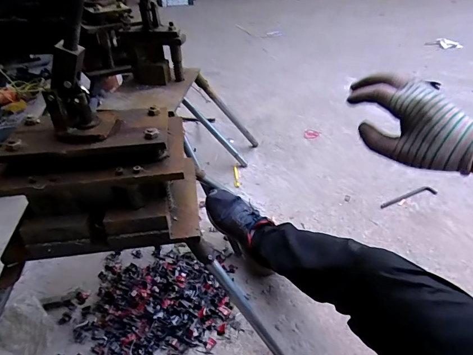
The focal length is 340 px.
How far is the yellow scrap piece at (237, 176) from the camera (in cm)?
129.9
